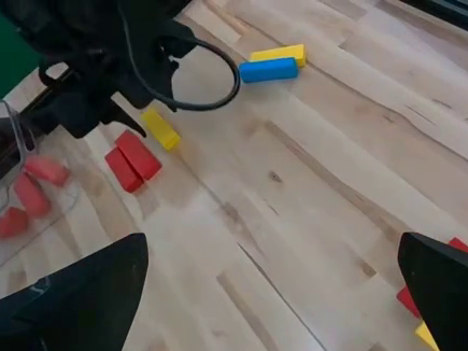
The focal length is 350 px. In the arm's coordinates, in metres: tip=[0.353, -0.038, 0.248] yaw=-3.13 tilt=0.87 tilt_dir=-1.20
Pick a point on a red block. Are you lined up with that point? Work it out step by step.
Red block: pixel (144, 162)
Where the gripper would land if it went straight down: (367, 318)
Gap right in the image ≈ -0.262 m
Gap up in the image ≈ 0.209 m
Image right, in the arm's axes = (cos(yaw), sin(yaw)) = (cos(-3.13), sin(-3.13)) = (-1.000, -0.012)
Image up, in the arm's axes = (-sin(yaw), cos(yaw)) = (0.012, -1.000)
Move = gap right × image right + gap up × image up = -0.262 × (-1.000, -0.012) + 0.209 × (0.012, -1.000) = (0.265, -0.206) m
Goal = tip + move = (0.353, -0.038) + (0.265, -0.206) = (0.618, -0.244) m
Length of the move = √(0.265² + (-0.206)²) = 0.336 m
Lined up (within 0.02 m)? 0.336 ≥ 0.02, so no
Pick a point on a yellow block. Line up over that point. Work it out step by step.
Yellow block: pixel (292, 52)
Where the gripper would land if it went straight down: (367, 318)
Gap right in the image ≈ -0.047 m
Gap up in the image ≈ 0.329 m
Image right, in the arm's axes = (cos(yaw), sin(yaw)) = (cos(-3.13), sin(-3.13)) = (-1.000, -0.012)
Image up, in the arm's axes = (-sin(yaw), cos(yaw)) = (0.012, -1.000)
Move = gap right × image right + gap up × image up = -0.047 × (-1.000, -0.012) + 0.329 × (0.012, -1.000) = (0.051, -0.328) m
Goal = tip + move = (0.353, -0.038) + (0.051, -0.328) = (0.404, -0.366) m
Length of the move = √(0.051² + (-0.328)²) = 0.332 m
Lined up to begin with (within 0.02 m)? 0.332 ≥ 0.02, so no
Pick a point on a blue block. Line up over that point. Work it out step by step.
Blue block: pixel (275, 69)
Where the gripper would land if it went straight down: (367, 318)
Gap right in the image ≈ -0.069 m
Gap up in the image ≈ 0.304 m
Image right, in the arm's axes = (cos(yaw), sin(yaw)) = (cos(-3.13), sin(-3.13)) = (-1.000, -0.012)
Image up, in the arm's axes = (-sin(yaw), cos(yaw)) = (0.012, -1.000)
Move = gap right × image right + gap up × image up = -0.069 × (-1.000, -0.012) + 0.304 × (0.012, -1.000) = (0.073, -0.303) m
Goal = tip + move = (0.353, -0.038) + (0.073, -0.303) = (0.426, -0.341) m
Length of the move = √(0.073² + (-0.303)²) = 0.312 m
Lined up to begin with (within 0.02 m)? 0.312 ≥ 0.02, so no
